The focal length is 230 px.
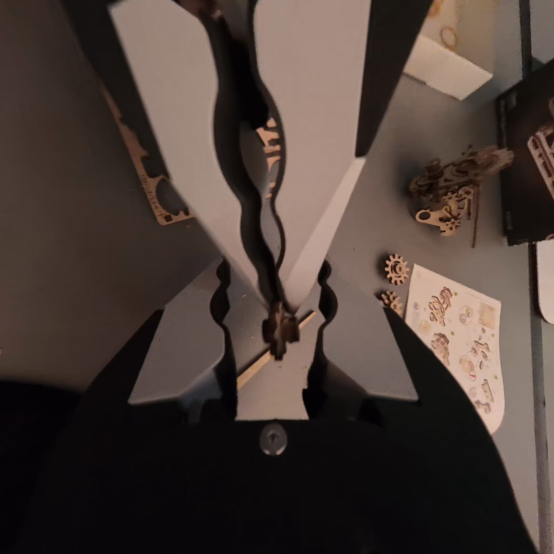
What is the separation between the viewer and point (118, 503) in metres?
0.04

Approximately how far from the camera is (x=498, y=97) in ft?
1.00

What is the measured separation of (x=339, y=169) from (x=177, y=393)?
7.4 centimetres

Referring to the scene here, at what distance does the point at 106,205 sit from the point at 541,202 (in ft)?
1.39

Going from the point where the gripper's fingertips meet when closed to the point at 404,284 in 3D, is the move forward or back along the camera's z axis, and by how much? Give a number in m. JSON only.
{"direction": "forward", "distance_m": 0.081}

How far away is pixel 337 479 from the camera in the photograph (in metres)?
0.04

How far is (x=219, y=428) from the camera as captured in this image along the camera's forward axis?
52mm

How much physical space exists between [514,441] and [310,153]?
0.40 metres

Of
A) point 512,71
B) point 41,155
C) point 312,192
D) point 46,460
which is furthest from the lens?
point 512,71

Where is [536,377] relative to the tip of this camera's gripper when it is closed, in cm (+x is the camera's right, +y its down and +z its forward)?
(32.6, 14.0, 13.8)

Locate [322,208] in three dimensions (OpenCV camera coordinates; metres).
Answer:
(0.013, -0.020, 0.067)

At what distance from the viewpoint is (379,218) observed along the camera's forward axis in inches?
9.09

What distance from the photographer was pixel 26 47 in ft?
0.48

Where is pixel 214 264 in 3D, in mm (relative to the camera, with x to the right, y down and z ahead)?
(-32, -7, 120)

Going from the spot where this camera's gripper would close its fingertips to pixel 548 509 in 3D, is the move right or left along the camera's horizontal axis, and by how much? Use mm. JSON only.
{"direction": "right", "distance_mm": 325}

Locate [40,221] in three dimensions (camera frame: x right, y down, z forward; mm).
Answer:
(-146, -34, 144)

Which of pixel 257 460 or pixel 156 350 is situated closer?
pixel 257 460

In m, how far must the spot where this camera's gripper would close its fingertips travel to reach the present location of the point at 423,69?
0.28

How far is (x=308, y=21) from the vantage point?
49 millimetres

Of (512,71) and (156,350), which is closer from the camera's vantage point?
(156,350)

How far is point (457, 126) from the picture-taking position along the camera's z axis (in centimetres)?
28.0

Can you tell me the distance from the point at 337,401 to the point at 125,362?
0.06m

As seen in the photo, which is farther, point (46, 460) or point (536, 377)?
point (536, 377)

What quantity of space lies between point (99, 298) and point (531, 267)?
478 mm

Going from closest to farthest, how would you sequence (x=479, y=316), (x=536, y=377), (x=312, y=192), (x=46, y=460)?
1. (x=312, y=192)
2. (x=46, y=460)
3. (x=479, y=316)
4. (x=536, y=377)

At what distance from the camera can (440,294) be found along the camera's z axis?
0.25 meters

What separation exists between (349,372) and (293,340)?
0.089 feet
